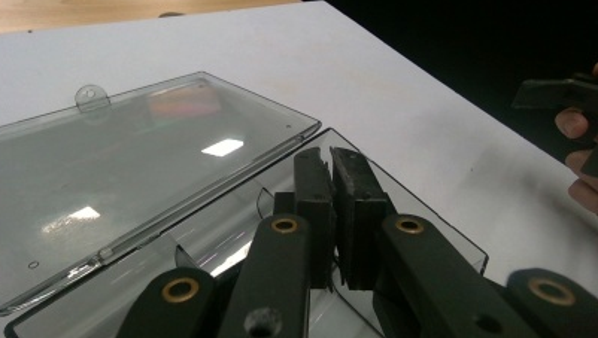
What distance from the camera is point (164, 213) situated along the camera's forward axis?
0.14 m

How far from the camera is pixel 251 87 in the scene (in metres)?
0.30

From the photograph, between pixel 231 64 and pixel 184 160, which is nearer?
pixel 184 160

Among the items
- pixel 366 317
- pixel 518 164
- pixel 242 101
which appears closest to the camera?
pixel 366 317

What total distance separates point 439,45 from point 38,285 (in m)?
0.86

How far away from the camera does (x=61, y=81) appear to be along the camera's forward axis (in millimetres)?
222

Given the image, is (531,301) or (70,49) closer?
(531,301)

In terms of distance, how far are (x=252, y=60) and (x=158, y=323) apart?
0.31 m

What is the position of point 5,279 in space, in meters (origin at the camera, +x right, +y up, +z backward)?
(-0.103, -0.039, -0.111)

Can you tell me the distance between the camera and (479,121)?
411 millimetres

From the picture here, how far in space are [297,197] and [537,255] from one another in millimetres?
291

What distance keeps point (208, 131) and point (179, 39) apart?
12.7cm

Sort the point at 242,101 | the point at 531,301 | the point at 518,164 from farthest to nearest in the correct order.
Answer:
the point at 518,164 > the point at 242,101 > the point at 531,301

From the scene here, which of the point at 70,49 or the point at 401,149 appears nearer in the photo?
the point at 70,49

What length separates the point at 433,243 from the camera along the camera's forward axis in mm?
69

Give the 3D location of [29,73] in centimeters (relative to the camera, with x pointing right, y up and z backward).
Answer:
(-18.5, 6.5, -21.7)

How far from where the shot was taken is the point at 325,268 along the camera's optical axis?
0.08 m

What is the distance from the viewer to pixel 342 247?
88 mm

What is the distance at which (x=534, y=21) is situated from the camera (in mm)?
645

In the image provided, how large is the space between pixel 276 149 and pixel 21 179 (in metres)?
0.14

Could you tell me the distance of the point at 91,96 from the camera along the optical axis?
0.22m

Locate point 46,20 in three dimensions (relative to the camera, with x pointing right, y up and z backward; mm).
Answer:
(-232, 137, -292)

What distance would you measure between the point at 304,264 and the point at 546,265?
0.986ft
